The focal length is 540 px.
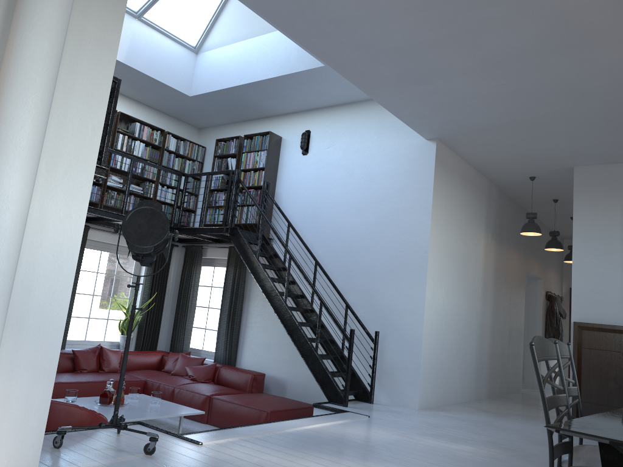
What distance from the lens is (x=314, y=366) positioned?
6207 millimetres

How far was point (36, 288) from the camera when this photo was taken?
2.77 m

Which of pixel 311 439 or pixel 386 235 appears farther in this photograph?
pixel 386 235

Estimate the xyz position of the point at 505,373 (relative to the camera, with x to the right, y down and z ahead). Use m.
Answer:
(3.18, 2.66, 8.86)

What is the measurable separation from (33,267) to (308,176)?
18.0 ft

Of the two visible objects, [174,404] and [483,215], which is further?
[483,215]

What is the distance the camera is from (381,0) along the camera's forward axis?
4065 millimetres

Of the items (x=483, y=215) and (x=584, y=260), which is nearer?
(x=584, y=260)

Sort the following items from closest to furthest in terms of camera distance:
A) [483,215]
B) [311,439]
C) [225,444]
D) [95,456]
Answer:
[95,456]
[225,444]
[311,439]
[483,215]

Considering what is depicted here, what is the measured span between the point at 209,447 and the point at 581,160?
591 centimetres

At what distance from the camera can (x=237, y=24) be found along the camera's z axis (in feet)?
25.3

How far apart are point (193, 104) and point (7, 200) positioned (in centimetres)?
644

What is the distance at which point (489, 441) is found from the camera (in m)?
4.86

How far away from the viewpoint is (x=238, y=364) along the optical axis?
26.3 feet

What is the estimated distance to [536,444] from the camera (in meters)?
4.97

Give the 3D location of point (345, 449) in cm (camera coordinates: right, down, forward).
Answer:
(25, 174, 396)

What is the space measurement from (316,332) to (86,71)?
188 inches

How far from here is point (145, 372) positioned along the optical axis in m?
7.81

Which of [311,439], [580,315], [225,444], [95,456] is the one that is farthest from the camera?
[580,315]

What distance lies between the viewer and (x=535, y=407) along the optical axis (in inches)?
304

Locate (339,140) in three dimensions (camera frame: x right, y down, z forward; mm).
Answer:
(409, -1038, 7796)

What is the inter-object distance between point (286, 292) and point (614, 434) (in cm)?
530

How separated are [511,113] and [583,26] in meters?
1.78
